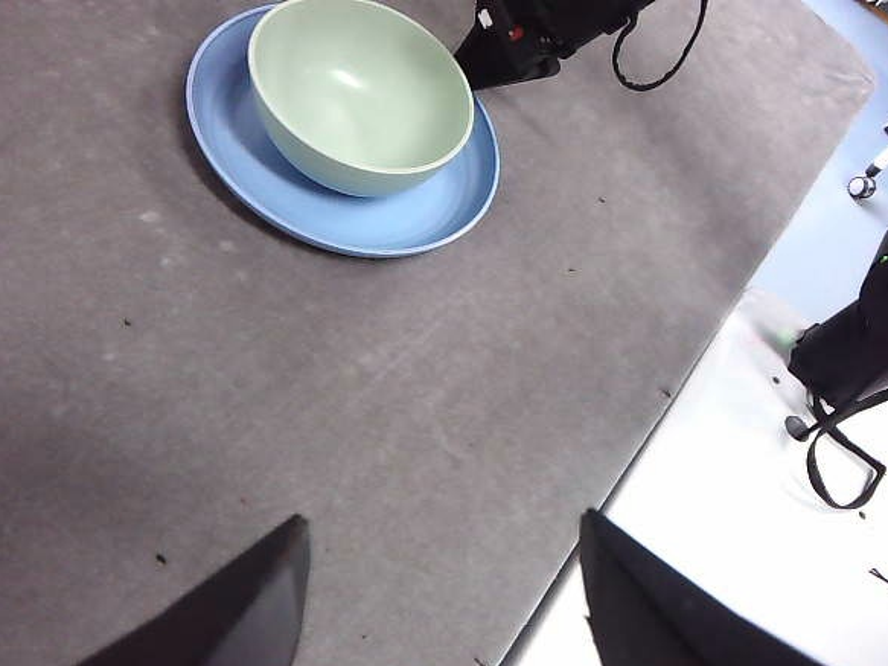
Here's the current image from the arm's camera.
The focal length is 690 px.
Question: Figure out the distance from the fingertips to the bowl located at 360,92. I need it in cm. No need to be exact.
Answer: Close to 43 cm.

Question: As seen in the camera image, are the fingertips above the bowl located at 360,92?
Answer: No.

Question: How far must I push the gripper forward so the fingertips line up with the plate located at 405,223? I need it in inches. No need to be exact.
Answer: Close to 14 in.

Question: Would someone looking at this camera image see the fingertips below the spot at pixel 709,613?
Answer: No.

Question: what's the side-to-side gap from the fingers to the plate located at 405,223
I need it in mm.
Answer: Roughly 28 mm to the left.

